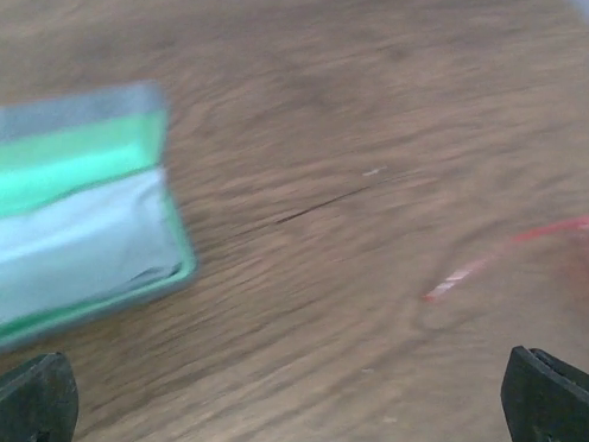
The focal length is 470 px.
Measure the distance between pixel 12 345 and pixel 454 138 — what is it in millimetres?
320

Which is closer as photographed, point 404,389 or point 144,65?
point 404,389

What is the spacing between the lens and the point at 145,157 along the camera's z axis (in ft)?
0.813

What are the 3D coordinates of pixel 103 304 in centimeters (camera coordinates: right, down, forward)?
(-9.5, 4.2, 23.1)

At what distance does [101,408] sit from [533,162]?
0.350m

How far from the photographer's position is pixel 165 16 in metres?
0.342

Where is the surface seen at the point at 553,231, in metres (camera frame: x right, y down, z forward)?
(0.193, 0.007, 0.346)

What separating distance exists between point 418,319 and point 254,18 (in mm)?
257

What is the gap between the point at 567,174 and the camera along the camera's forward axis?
14.78 inches

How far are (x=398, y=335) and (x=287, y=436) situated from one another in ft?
0.286

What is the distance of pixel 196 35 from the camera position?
1.121 feet

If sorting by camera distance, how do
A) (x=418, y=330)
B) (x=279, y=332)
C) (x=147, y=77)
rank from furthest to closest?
(x=147, y=77), (x=418, y=330), (x=279, y=332)

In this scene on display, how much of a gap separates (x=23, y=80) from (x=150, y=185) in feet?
0.391

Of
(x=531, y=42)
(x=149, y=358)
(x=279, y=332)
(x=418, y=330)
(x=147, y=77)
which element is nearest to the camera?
(x=149, y=358)

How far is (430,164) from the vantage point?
13.56 inches

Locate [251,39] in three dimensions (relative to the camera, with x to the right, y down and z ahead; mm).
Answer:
(-33, -139, 353)

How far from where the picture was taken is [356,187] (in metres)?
0.319

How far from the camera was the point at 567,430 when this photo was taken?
0.076 metres

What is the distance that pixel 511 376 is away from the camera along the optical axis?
0.094m

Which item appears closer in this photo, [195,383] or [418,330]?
[195,383]

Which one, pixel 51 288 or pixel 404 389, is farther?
pixel 404 389

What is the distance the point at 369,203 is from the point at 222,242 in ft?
0.342

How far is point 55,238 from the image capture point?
9.55 inches
